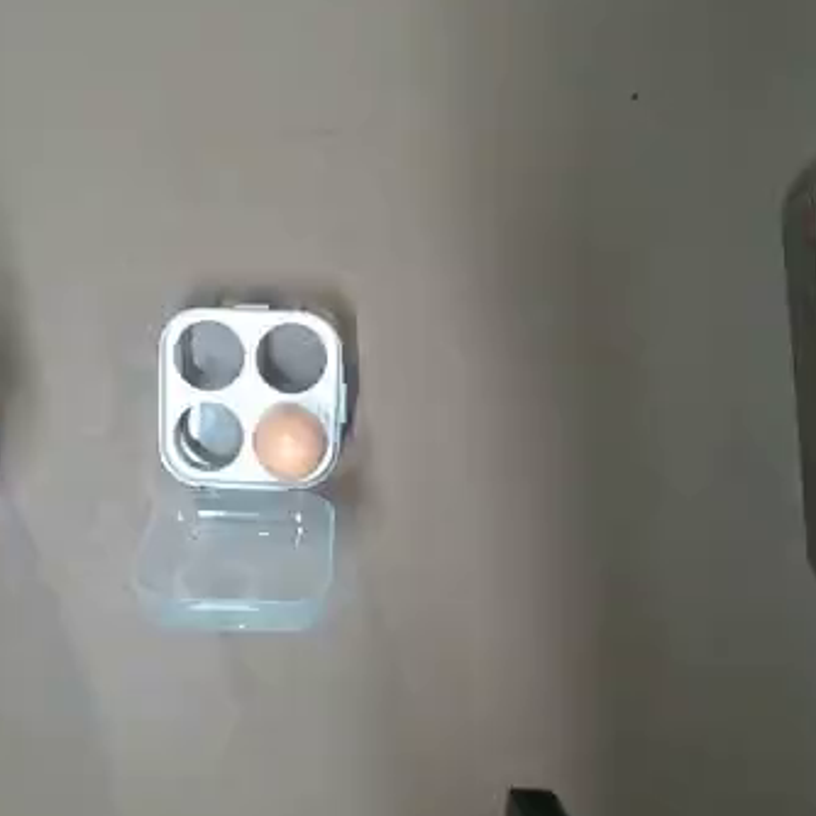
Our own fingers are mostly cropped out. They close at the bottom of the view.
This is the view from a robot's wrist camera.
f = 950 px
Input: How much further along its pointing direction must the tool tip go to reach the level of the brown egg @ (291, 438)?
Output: roughly 38 cm
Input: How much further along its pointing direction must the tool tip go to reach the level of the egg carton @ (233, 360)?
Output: roughly 41 cm
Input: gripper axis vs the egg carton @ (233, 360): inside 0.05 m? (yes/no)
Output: no
